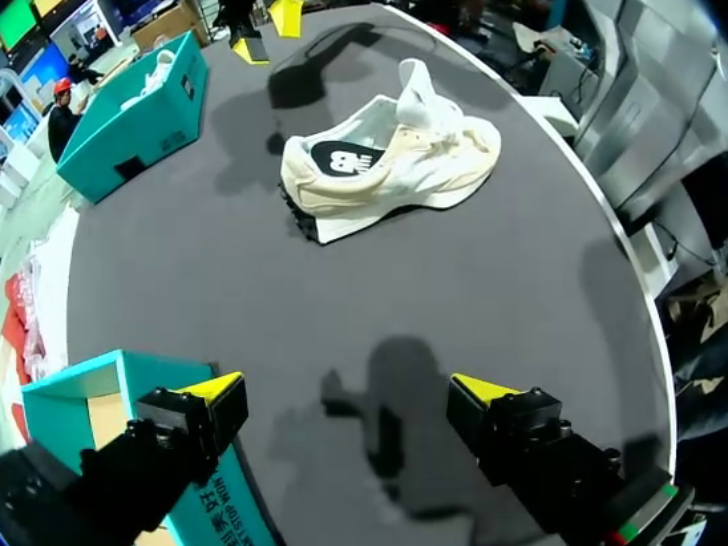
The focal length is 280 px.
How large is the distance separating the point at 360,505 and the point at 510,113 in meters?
0.636

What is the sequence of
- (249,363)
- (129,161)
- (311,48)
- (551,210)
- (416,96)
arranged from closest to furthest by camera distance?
1. (416,96)
2. (249,363)
3. (551,210)
4. (129,161)
5. (311,48)

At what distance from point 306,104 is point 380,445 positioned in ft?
1.688

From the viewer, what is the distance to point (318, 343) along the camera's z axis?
284 millimetres

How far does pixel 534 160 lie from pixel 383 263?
312mm

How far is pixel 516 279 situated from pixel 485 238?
6.3 centimetres

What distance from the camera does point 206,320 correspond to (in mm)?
295

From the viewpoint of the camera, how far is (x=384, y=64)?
467 mm

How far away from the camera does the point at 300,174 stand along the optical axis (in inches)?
9.35

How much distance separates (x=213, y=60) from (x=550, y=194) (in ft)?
2.954

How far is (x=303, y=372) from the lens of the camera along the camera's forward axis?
0.274m

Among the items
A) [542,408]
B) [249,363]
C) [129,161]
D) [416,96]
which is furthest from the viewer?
[129,161]

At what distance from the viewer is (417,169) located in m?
0.270

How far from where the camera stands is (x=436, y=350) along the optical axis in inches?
10.93

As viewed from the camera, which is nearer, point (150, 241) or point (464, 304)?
point (464, 304)

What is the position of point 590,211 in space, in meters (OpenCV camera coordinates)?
(0.362, -0.099, 0.333)

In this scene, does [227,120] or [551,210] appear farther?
[227,120]

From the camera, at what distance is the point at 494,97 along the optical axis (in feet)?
1.398

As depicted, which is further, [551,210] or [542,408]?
[551,210]

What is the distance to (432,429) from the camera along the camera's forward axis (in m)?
0.249

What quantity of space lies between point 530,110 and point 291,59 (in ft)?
1.750

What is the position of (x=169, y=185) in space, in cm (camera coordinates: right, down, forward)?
(-32.8, -15.0, 37.6)

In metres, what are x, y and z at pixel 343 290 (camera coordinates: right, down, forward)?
(-0.022, 0.019, 0.303)
